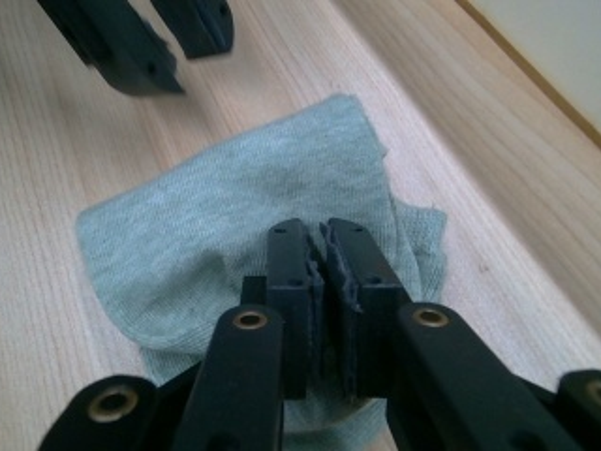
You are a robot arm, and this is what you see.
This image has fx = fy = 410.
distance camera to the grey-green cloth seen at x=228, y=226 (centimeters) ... 8.7
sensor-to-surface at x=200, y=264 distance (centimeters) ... 8.5
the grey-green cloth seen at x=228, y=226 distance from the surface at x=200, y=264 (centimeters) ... 1.0
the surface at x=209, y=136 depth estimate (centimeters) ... 14.2
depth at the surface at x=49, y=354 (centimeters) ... 11.3
